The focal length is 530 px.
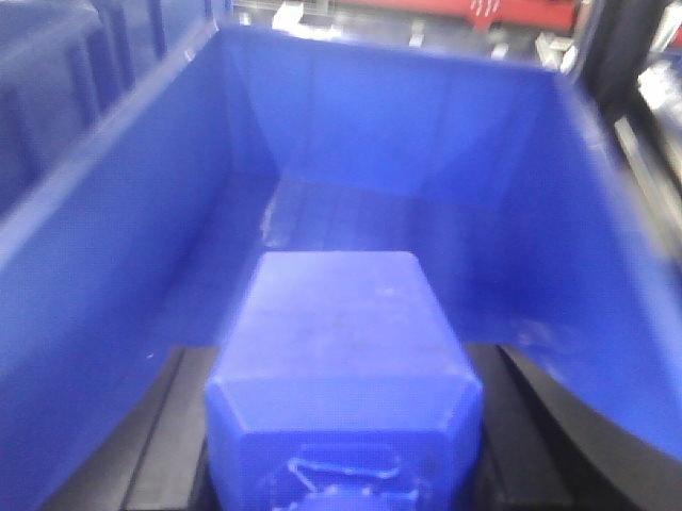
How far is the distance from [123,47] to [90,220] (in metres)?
0.341

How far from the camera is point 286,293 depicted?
102mm

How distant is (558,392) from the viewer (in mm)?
88

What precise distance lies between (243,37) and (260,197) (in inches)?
6.35

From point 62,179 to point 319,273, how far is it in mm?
255

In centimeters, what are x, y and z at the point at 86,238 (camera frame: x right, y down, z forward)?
(-15.5, 0.0, 32.5)

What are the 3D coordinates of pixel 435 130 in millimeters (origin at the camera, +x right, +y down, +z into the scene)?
(98, -112, 544)

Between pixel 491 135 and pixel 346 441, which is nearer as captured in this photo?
pixel 346 441

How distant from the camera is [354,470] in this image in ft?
0.229

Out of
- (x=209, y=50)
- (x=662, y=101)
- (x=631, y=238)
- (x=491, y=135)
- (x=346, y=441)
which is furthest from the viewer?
(x=662, y=101)

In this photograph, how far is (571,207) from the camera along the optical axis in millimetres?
407

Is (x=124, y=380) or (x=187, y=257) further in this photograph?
(x=187, y=257)

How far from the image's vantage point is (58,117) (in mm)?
491

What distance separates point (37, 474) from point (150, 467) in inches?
11.85

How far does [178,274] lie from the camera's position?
477 mm

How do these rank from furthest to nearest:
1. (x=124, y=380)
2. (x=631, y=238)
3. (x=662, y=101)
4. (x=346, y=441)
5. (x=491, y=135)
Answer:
1. (x=662, y=101)
2. (x=491, y=135)
3. (x=124, y=380)
4. (x=631, y=238)
5. (x=346, y=441)

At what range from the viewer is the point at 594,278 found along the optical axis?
1.148ft

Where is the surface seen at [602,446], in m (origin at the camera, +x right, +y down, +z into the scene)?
(0.036, 0.028, 0.073)

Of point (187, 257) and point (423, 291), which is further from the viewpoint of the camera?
point (187, 257)

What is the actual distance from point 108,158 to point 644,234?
0.334 meters

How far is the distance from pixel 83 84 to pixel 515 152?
43.8 centimetres

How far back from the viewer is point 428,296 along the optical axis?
100mm

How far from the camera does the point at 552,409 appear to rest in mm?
82
